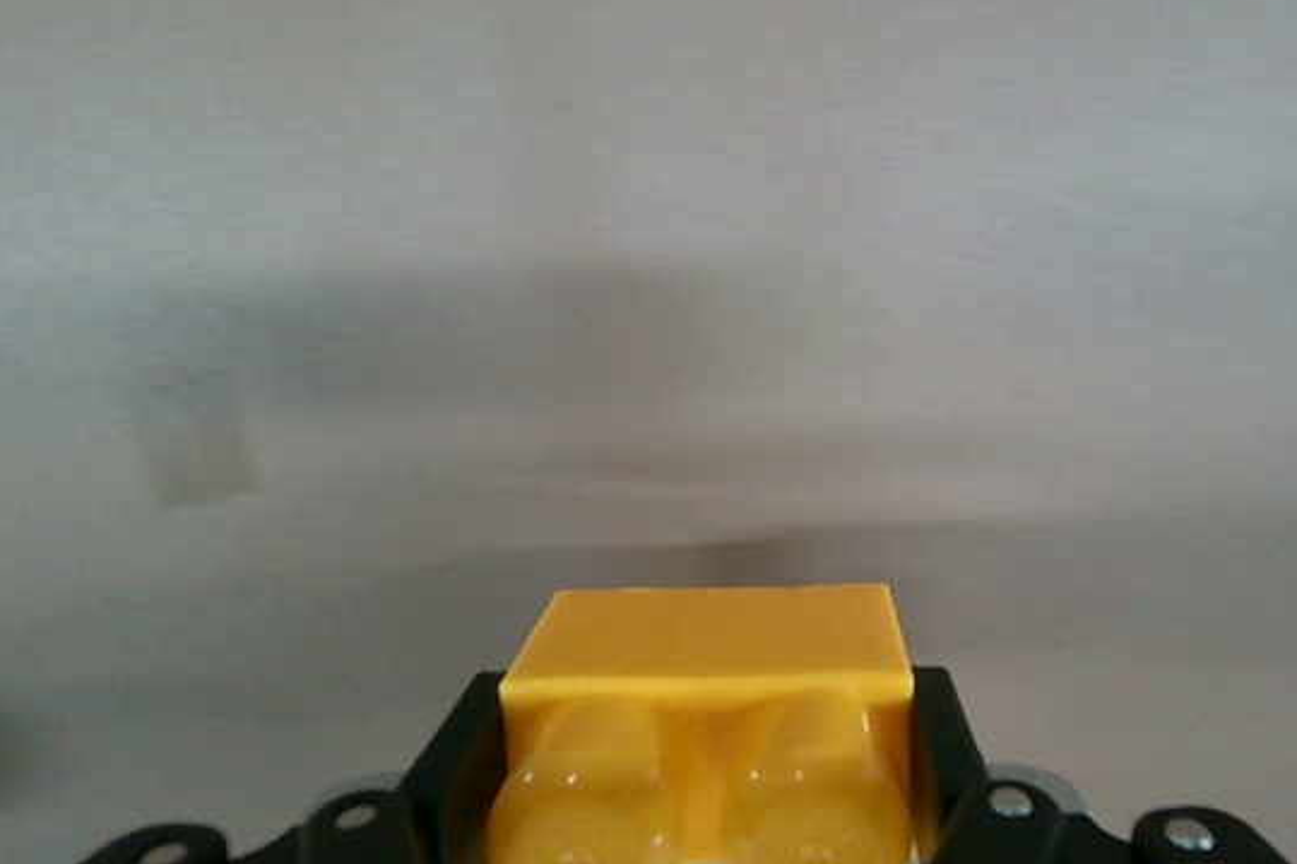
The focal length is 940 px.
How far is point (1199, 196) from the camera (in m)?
0.211
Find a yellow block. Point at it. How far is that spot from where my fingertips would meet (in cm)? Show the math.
Where the fingertips would meet: pixel (714, 709), depth: about 16.4 cm
Yellow block: pixel (694, 725), depth: about 14.3 cm
Forward = object depth - fingertip depth = 14.3 - 16.4 = -2.1 cm
Right of the fingertips: about -0.2 cm
Down from the fingertips: about -0.6 cm
Straight-line distance = sqrt(forward^2 + right^2 + down^2) = sqrt((-2.1)^2 + (-0.2)^2 + (-0.6)^2) = 2.2 cm
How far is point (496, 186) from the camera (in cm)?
20.7
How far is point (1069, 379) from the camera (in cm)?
21.5
